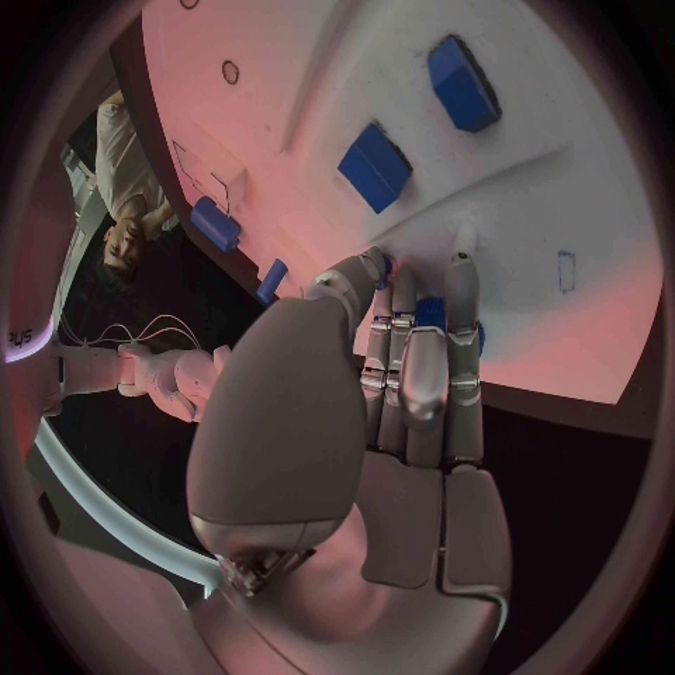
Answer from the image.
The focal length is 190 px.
Estimate how far the surface at (381, 198) lies from the surface at (505, 245) in the physical scene. [inches] No need to be exact. Approx. 2 inches
What depth does the camera see the surface at (229, 162) at, in inches? No need to be exact. Approx. 4 inches
Please report the distance between the lens and the surface at (370, 239). [inches] No need to be exact. Approx. 4 inches
Depth of the surface at (445, 227) from the viewer, in inches? No need to be exact. Approx. 3 inches
Quick sanity check: the surface at (505, 245) more than 1 inch out from the camera? Yes or no? Yes
Depth comparison between the surface at (381, 198) and the surface at (438, 255): which is farther? The surface at (438, 255)
